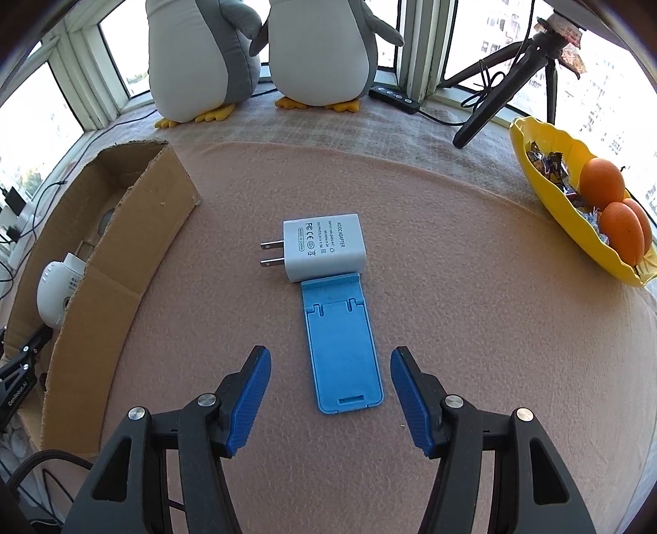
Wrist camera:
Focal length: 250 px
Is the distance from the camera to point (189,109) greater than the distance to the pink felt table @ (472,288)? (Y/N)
Y.
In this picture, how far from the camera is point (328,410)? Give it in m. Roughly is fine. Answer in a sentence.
Point (328,410) sits about 0.12 m away.
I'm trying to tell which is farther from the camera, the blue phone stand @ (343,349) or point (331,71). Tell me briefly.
point (331,71)
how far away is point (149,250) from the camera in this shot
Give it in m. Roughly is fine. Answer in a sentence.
It's about 0.15 m away.
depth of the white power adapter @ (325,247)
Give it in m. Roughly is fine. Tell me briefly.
Approximately 0.14 m.
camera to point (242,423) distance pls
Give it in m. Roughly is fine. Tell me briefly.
Close to 0.07 m.
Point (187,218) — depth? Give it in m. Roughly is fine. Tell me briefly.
0.18 m, roughly.
